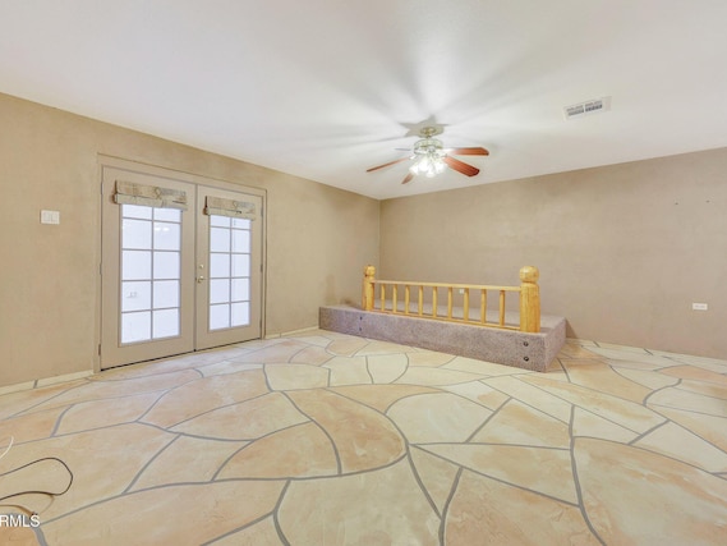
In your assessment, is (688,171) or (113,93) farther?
(688,171)

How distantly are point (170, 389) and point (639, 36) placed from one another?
421 centimetres

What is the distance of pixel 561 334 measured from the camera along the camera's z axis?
427cm

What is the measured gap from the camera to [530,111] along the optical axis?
2855mm

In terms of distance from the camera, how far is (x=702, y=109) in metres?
2.81

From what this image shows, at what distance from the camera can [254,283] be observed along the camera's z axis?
4.49 m

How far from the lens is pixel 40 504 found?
140 centimetres

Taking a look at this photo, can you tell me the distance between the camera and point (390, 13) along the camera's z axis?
1.76m

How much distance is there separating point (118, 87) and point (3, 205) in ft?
4.55

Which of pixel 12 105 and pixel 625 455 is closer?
pixel 625 455

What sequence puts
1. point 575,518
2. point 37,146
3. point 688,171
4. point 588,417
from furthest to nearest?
1. point 688,171
2. point 37,146
3. point 588,417
4. point 575,518

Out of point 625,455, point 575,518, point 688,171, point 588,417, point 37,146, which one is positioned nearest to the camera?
point 575,518

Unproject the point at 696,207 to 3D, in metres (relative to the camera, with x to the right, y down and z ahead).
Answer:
(4.00, -0.78, 3.88)

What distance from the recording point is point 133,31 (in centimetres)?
189

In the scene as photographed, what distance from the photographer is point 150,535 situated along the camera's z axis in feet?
4.10

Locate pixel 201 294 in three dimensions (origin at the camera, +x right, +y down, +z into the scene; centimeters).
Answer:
(-204, 27, 389)

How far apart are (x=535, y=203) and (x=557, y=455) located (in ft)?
13.2

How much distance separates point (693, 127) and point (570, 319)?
2.59 meters

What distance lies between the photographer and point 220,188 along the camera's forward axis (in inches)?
160

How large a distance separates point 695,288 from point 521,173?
250 centimetres

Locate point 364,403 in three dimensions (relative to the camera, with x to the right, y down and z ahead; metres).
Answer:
(0.01, 1.02, 2.46)

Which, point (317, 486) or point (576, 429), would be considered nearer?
point (317, 486)

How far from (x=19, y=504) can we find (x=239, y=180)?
366 cm
